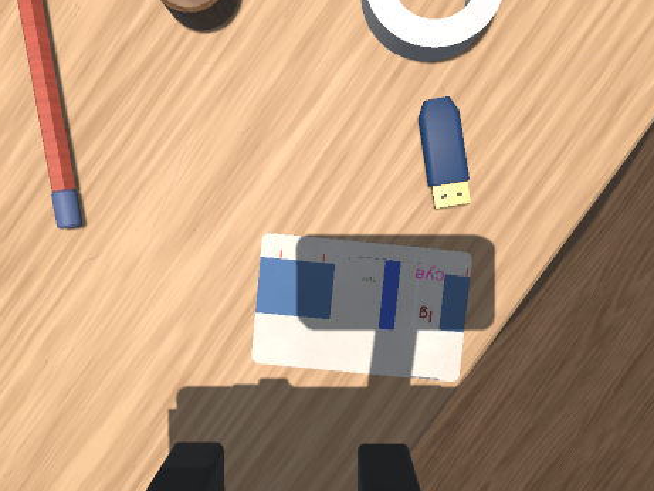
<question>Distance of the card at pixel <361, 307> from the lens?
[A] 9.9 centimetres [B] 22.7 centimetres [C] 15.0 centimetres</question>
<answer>[B] 22.7 centimetres</answer>
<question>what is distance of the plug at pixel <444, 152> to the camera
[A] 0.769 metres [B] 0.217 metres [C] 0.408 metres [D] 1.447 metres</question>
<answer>[B] 0.217 metres</answer>
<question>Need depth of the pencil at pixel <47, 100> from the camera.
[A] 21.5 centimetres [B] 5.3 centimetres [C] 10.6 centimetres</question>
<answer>[A] 21.5 centimetres</answer>
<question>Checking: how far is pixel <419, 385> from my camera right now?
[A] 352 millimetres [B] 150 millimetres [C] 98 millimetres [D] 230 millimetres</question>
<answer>[D] 230 millimetres</answer>
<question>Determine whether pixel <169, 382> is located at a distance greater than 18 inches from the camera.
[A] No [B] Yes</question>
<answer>[A] No</answer>
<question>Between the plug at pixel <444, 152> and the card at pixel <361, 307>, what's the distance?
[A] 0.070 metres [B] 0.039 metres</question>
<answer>[A] 0.070 metres</answer>
